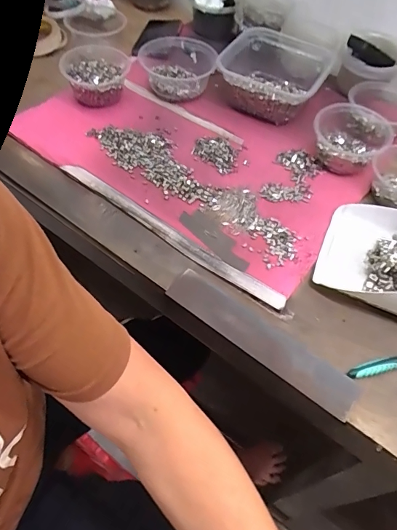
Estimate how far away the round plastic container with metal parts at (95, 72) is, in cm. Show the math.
Edge pixels: (58, 67), (130, 67)
Real size ≈ 12.2 cm
Size in the image = 130 - 58 = 72 px
Focal length ≈ 410 px
Distance = focal length * real size / size in the image = 410 * 12.2 / 72 = 69.5 cm
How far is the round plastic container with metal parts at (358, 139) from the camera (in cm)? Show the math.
Edge pixels: (315, 135), (394, 135)
Real size ≈ 12.5 cm
Size in the image = 394 - 315 = 79 px
Distance = focal length * real size / size in the image = 410 * 12.5 / 79 = 64.9 cm
